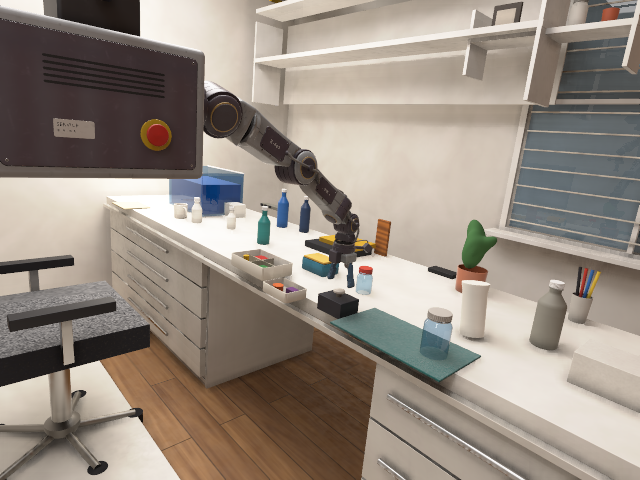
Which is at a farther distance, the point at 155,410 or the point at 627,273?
the point at 627,273

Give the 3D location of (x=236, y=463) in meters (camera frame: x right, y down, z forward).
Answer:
(-0.325, 0.870, 1.607)

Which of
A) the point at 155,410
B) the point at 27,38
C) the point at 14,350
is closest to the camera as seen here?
the point at 27,38

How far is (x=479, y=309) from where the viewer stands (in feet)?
3.768

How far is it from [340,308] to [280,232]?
43.72 inches

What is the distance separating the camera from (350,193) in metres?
3.317

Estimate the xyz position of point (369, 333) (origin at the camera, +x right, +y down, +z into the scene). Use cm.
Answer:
(13.6, 25.6, 113.2)

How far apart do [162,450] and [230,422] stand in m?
0.300

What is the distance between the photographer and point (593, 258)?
6.548 feet

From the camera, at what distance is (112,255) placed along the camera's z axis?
2890 millimetres

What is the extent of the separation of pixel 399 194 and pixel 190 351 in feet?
5.753

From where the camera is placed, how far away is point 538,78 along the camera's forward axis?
6.087 ft

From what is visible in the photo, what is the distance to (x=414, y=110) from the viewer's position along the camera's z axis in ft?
9.216

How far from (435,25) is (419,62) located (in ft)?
0.711

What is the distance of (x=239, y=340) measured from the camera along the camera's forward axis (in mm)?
2121

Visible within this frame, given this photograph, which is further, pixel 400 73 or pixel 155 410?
pixel 400 73

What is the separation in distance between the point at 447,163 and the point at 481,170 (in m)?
0.236

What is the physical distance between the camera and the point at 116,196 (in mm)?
2885

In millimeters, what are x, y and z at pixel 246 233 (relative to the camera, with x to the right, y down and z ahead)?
(-385, -34, 2161)

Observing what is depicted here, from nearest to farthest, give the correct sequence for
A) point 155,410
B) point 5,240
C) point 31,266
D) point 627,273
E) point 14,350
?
point 14,350 < point 31,266 < point 155,410 < point 627,273 < point 5,240

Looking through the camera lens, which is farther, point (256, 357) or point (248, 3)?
point (248, 3)

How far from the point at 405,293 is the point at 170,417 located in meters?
1.187

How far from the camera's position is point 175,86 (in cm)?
64.7
